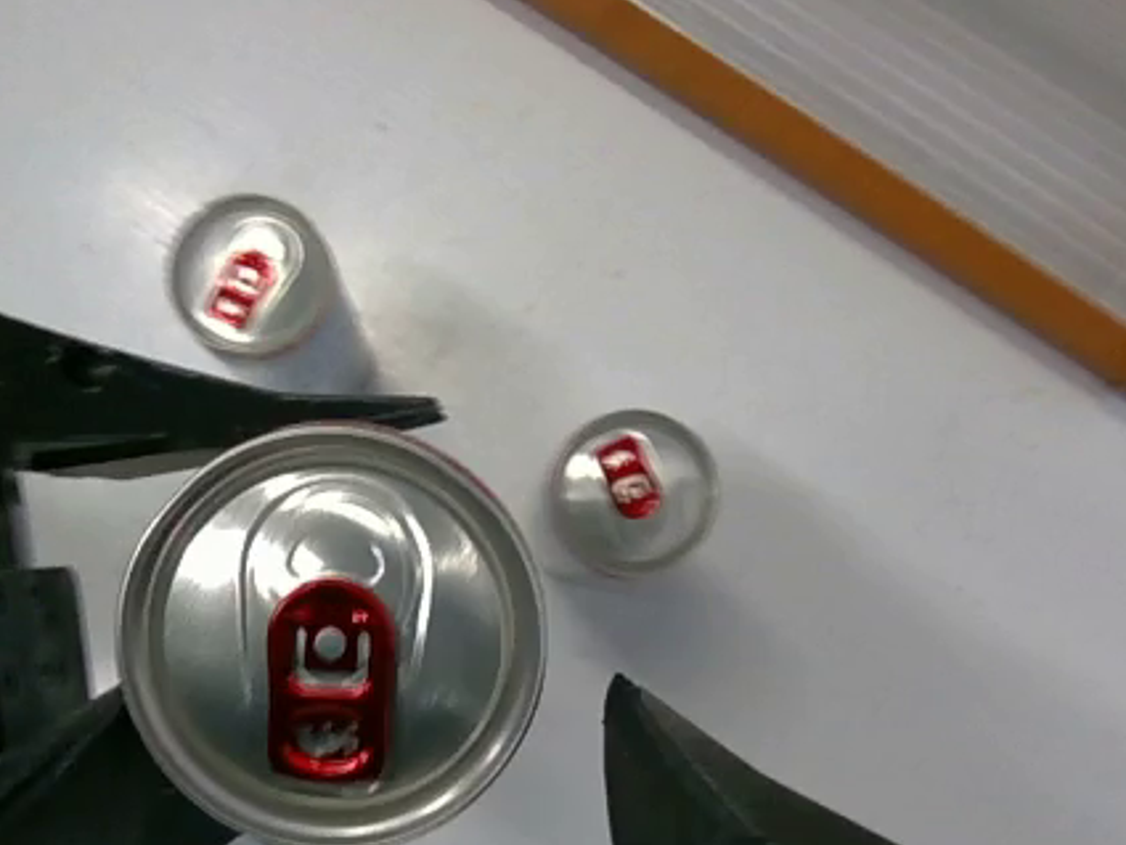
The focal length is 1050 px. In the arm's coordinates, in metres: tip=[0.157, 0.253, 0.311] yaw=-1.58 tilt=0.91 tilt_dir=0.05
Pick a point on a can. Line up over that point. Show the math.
Can: at (332, 642)
Spot straight below the gripper: (378, 707)
Gap right in the image ≈ -0.002 m
Gap up in the image ≈ 0.010 m
Image right, in the arm's axes = (cos(yaw), sin(yaw)) = (cos(-1.58), sin(-1.58)) = (-0.009, -1.000)
Image up, in the arm's axes = (-sin(yaw), cos(yaw)) = (1.000, -0.009)
Move = gap right * image right + gap up * image up = -0.002 * (-0.009, -1.000) + 0.010 * (1.000, -0.009) = (0.010, 0.002) m
Goal = tip + move = (0.157, 0.253) + (0.010, 0.002) = (0.167, 0.255) m
Length of the move = sqrt(0.010^2 + 0.002^2) = 0.010 m
Already lined up (within 0.02 m)? 0.010 < 0.02, so yes
